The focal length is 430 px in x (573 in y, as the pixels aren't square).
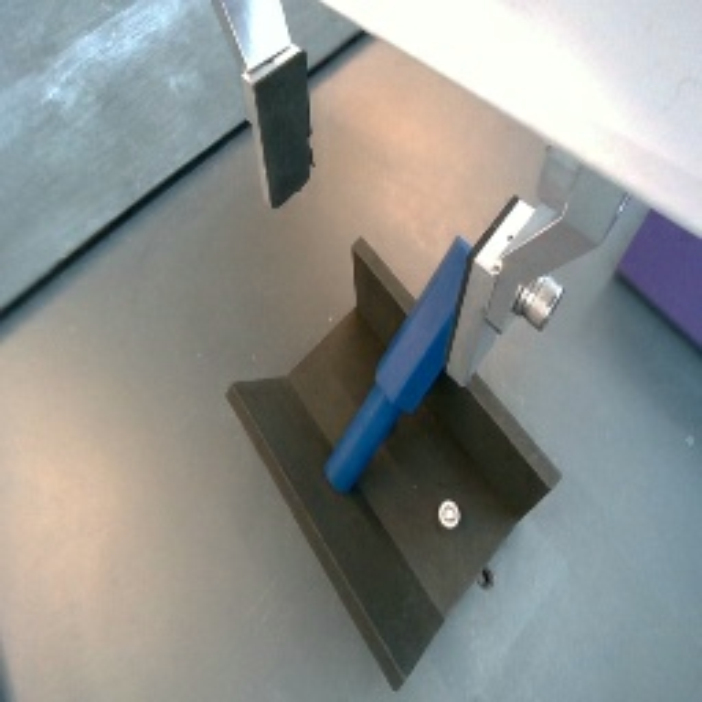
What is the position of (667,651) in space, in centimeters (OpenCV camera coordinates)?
(14.0, 9.7, 18.4)

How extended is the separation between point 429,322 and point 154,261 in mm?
197

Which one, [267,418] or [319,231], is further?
[319,231]

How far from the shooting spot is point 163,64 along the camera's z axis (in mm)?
287

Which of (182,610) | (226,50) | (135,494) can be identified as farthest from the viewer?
(226,50)

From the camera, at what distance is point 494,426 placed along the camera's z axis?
0.581 ft

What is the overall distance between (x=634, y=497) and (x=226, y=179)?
28.3 centimetres

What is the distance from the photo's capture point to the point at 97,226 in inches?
11.12

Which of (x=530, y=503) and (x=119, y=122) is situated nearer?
(x=530, y=503)

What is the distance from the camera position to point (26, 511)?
0.749 feet

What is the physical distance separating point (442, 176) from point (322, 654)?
0.740 ft

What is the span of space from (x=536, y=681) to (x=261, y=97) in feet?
0.68

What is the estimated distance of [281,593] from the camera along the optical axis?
0.20m

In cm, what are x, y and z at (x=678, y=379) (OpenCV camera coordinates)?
(17.8, 1.2, 22.5)

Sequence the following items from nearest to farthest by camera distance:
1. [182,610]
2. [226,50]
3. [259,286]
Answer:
[182,610], [259,286], [226,50]

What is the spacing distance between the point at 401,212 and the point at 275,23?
15.3 centimetres

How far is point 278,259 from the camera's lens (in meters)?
0.27

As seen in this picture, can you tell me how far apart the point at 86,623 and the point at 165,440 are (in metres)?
0.07

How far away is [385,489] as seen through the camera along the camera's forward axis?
0.21 m

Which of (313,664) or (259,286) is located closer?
(313,664)

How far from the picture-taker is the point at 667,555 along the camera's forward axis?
7.73 inches

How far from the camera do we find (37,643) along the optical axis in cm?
20.5

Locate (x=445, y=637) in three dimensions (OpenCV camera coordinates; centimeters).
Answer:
(4.6, 9.7, 19.2)
